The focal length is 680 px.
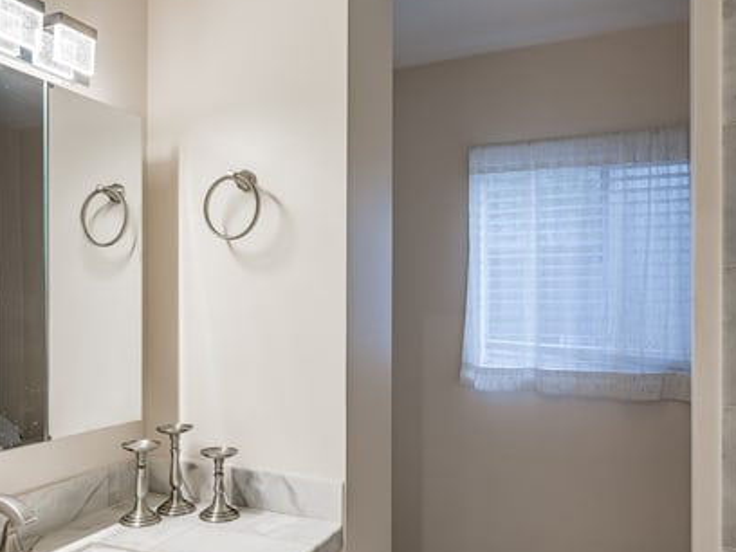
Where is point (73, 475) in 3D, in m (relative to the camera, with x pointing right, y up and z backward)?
(-0.76, -0.51, -1.65)

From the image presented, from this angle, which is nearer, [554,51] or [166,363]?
[166,363]

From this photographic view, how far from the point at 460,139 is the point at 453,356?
0.91 meters

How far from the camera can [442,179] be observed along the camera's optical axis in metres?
2.98

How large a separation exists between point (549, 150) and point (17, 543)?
2310 mm

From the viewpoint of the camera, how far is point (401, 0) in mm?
2440

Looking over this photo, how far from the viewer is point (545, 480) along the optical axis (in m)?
2.79

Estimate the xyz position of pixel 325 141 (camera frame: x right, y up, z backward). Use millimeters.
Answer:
(-110, 337, -1720)

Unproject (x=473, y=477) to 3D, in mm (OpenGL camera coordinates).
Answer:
(434, -843, -2888)

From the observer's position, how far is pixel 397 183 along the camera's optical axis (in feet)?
9.98

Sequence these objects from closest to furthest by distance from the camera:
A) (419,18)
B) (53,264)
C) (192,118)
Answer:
1. (53,264)
2. (192,118)
3. (419,18)

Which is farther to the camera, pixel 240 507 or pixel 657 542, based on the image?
pixel 657 542

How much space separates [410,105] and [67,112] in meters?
1.72

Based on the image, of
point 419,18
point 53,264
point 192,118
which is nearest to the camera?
point 53,264

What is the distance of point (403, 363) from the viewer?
3018mm

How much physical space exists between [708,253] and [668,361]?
1.07 metres

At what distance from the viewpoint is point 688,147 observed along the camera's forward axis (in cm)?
263

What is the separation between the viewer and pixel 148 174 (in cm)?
194

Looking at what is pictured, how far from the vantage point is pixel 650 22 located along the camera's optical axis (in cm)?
270

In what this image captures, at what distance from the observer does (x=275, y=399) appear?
1.76 meters

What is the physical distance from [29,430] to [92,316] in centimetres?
33

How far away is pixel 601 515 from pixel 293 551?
166 cm
